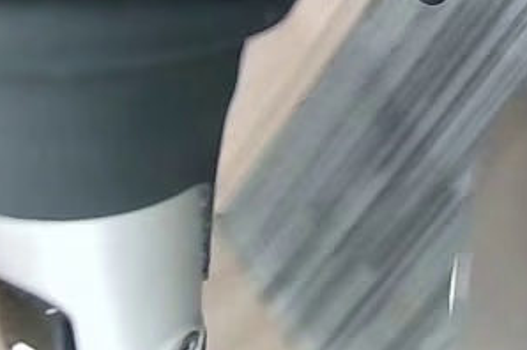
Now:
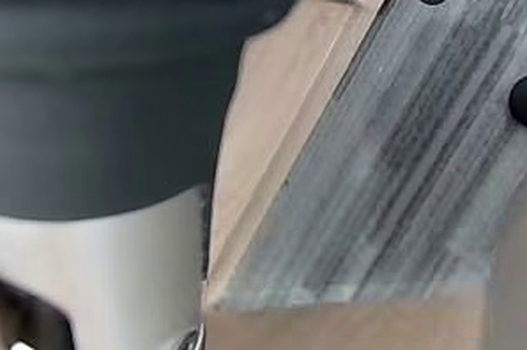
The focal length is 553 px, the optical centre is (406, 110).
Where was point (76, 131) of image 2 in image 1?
on the gripper
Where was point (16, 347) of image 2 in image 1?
on the gripper
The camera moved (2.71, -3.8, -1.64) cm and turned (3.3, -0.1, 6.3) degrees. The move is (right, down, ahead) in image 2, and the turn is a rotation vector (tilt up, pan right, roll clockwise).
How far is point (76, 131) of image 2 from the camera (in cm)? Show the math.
In image 1: it moves with the camera, so can't triangulate
Depth ≈ 5.5 cm
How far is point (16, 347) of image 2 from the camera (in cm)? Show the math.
In image 1: it moves with the camera, so can't triangulate
Depth ≈ 7.6 cm
